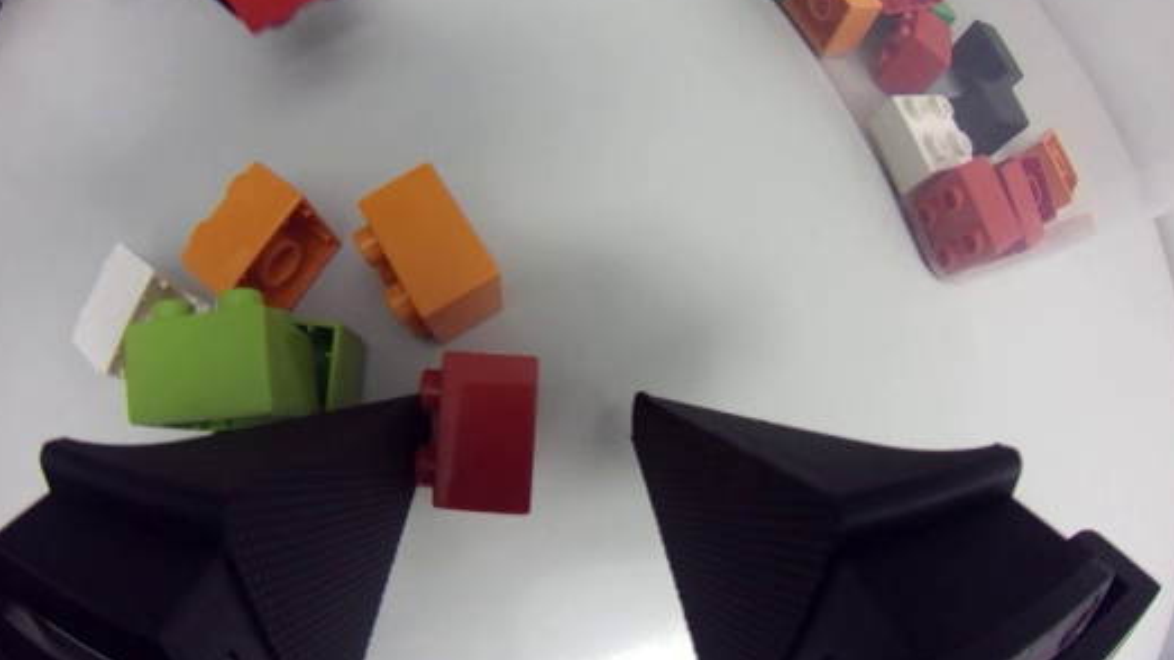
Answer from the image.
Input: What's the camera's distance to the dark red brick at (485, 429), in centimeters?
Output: ~9.6 cm.
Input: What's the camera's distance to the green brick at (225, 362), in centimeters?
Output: ~7.4 cm.
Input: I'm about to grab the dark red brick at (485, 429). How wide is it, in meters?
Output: ~0.020 m.
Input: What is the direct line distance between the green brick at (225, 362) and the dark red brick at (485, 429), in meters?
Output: ~0.050 m.
